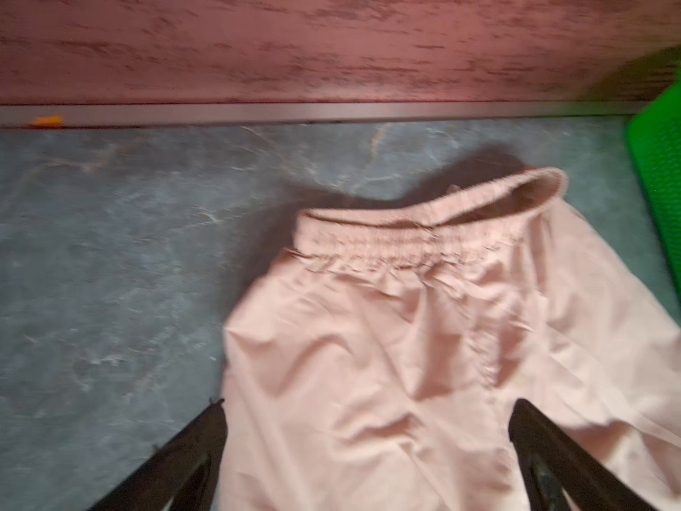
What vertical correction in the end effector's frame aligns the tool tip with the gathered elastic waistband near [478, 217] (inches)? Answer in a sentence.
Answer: Go 0.9 in down.
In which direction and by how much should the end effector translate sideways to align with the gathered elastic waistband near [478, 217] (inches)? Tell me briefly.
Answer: From here, 5.0 in right.
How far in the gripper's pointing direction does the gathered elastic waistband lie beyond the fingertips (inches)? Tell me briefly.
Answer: Approximately 9.5 in.
